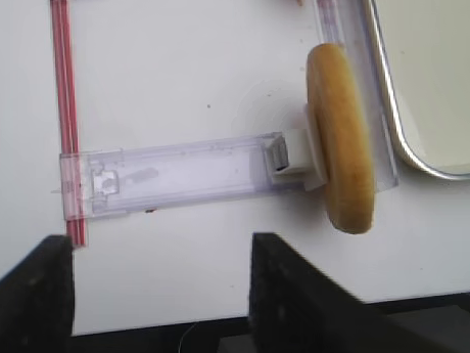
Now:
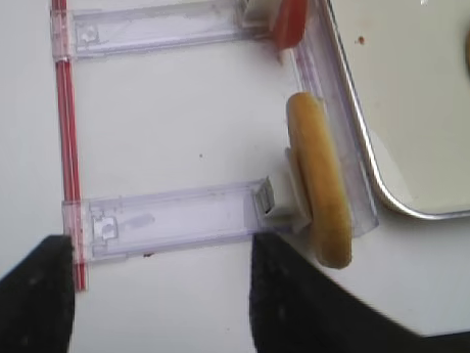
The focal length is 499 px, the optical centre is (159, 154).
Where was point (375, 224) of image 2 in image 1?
[394, 184]
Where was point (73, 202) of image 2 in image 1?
[71, 155]
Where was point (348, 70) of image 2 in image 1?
[375, 13]
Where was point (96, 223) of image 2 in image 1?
[96, 177]
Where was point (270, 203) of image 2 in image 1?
[282, 161]
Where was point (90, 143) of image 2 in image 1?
[89, 90]
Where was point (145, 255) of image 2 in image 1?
[148, 211]
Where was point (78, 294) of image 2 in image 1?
[77, 250]
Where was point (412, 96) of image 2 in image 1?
[442, 44]
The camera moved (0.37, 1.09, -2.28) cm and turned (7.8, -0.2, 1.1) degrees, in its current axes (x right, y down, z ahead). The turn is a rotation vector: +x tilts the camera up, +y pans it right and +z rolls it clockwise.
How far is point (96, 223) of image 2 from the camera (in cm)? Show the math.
Match in image 1: (96, 177)
Lens distortion: small
Corrected for the turn = (96, 177) rotated by (-7.8, 0.2, -1.1) degrees = (98, 247)
Parallax in y = 247 - 223 = 24 px
Pixels from centre = 247 - 154 = 93 px
Depth = (focal length * move down - pixels from centre * move ahead) / parallax = (499 * 1.09 - 93 * (-2.28)) / 24 = (543.91 - (-212.04)) / 24 = 755.95 / 24 = 31.5 cm
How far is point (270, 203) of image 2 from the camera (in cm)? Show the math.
Match in image 1: (282, 161)
Lens distortion: small
Corrected for the turn = (282, 161) rotated by (-7.8, 0.2, -1.1) degrees = (286, 227)
Parallax in y = 227 - 203 = 24 px
Pixels from centre = 227 - 154 = 73 px
Depth = (focal length * move down - pixels from centre * move ahead) / parallax = (499 * 1.09 - 73 * (-2.28)) / 24 = (543.91 - (-166.44)) / 24 = 710.35 / 24 = 29.6 cm
